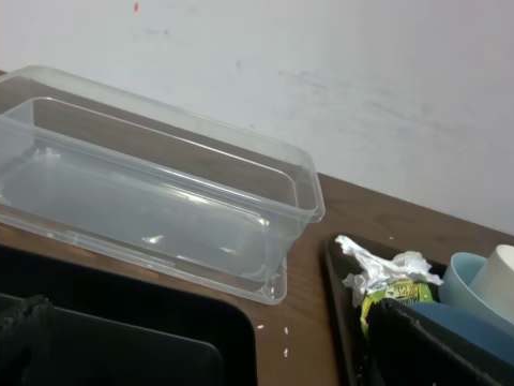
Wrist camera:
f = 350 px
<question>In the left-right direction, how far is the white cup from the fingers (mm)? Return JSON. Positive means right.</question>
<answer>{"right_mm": 289}</answer>
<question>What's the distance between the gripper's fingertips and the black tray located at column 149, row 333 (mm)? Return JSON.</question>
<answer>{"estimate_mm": 191}</answer>
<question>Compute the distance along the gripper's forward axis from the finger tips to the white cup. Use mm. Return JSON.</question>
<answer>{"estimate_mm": 191}</answer>
